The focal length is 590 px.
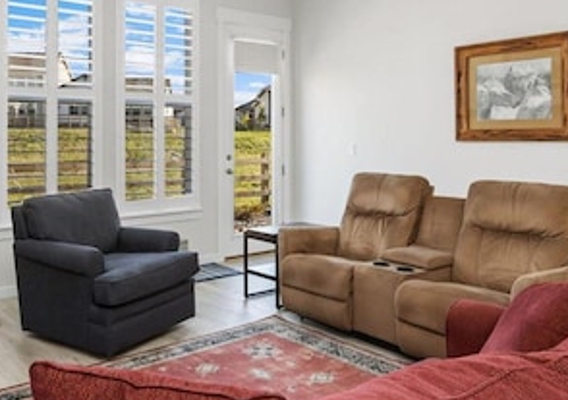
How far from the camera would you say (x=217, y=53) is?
569cm

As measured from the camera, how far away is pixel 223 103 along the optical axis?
5784mm

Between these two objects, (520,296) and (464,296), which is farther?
(464,296)

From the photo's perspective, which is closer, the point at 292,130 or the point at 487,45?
the point at 487,45

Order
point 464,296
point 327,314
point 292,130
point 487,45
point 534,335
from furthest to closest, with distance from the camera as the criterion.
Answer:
1. point 292,130
2. point 487,45
3. point 327,314
4. point 464,296
5. point 534,335

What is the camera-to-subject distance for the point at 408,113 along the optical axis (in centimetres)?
534

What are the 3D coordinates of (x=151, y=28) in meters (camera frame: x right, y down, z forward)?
(-1.22, -1.58, 5.17)

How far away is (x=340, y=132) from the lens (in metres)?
5.95

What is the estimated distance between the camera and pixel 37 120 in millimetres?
4538

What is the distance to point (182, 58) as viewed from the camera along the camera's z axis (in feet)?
17.8

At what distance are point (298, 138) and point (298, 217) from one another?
2.88 feet

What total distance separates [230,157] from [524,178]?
272 centimetres

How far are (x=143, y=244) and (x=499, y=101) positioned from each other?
9.61 feet

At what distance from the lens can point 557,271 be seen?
2.85 metres

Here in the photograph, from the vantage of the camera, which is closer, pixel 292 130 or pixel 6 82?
pixel 6 82

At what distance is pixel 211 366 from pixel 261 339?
0.52 metres

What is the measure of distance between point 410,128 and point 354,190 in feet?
4.08

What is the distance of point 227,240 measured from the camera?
19.6 ft

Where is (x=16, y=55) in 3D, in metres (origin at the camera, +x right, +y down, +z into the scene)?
(-2.12, -1.15, 4.38)

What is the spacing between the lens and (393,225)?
4.15 metres

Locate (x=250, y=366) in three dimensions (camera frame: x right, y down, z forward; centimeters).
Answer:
(-20, 90, 326)

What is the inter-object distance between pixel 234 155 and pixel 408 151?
1.75 meters

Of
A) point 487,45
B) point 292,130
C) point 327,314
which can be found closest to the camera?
point 327,314
